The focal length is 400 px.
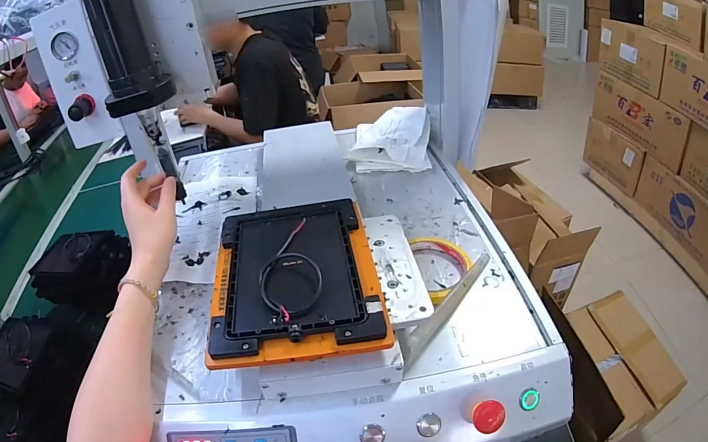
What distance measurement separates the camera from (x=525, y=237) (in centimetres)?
99.7

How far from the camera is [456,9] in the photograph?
51.7 cm

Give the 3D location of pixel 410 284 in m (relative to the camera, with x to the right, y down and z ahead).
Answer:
(0.052, 0.058, 0.362)

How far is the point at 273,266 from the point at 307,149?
0.941ft

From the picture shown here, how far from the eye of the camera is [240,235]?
1.341ft

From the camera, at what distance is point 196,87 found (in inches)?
17.17

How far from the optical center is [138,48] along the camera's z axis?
0.345 meters

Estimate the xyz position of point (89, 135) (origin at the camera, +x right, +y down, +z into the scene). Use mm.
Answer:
(-385, -137, 492)

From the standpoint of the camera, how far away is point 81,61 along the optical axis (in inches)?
17.42

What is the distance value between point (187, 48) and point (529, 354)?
48.0 centimetres

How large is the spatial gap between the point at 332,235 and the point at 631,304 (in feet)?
4.344

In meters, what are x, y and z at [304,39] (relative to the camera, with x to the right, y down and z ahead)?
(-0.249, -1.053, 2.134)

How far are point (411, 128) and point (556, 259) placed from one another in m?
0.627

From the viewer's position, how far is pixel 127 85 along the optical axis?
35.9 centimetres

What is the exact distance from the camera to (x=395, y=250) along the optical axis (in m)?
0.400

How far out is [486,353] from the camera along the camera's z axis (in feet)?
1.127

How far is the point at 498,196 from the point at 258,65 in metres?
0.816
